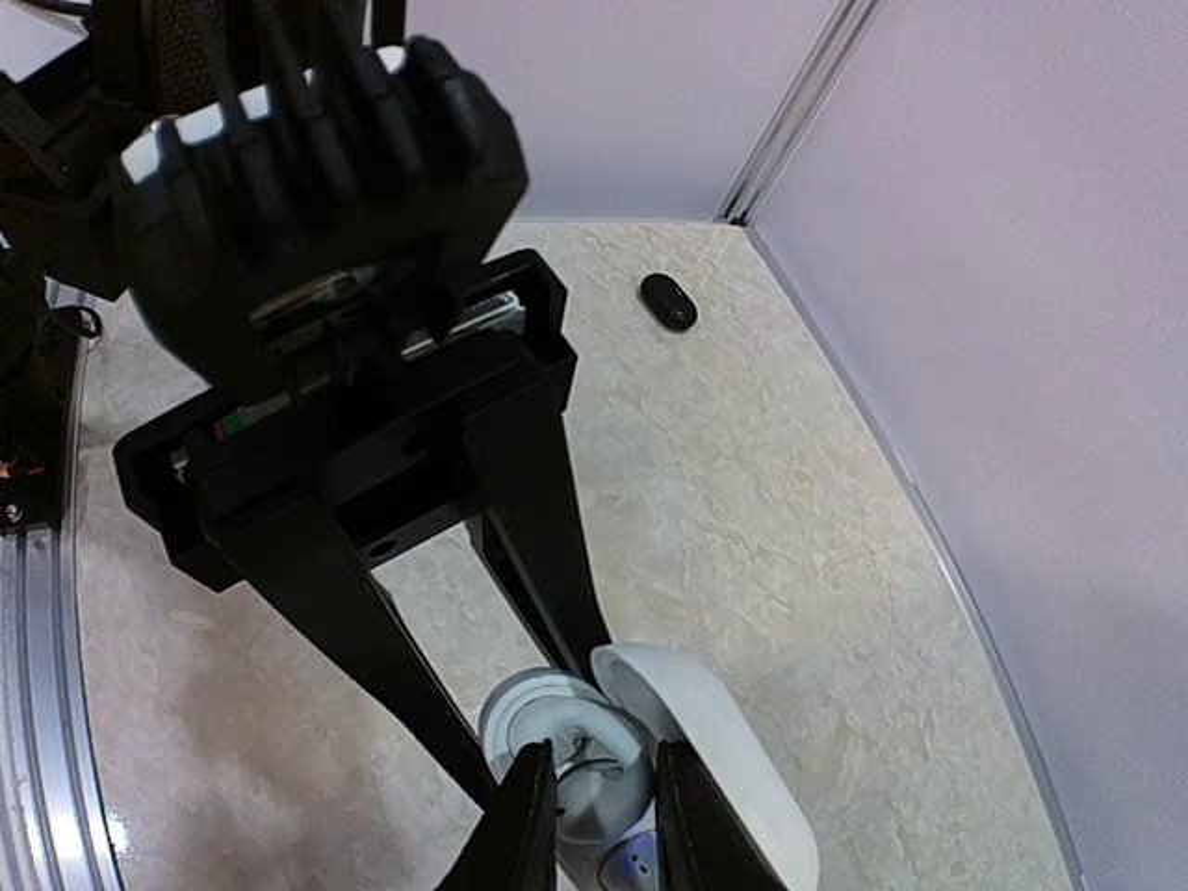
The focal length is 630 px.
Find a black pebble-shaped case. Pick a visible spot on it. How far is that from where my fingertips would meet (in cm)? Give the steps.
Where the fingertips would meet: pixel (604, 768), depth ≈ 9.3 cm
Black pebble-shaped case: pixel (667, 303), depth ≈ 59.3 cm
Forward = object depth - fingertip depth = 59.3 - 9.3 = 50.0 cm
Right of the fingertips ≈ 6.6 cm
Down from the fingertips ≈ -18.5 cm
Straight-line distance = √(forward² + right² + down²) = √(50.0² + 6.6² + (-18.5)²) = 53.7 cm
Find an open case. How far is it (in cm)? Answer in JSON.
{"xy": [541, 713], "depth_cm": 9.7}
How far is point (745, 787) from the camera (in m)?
0.09
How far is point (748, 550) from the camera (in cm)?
49.0
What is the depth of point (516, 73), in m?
0.51
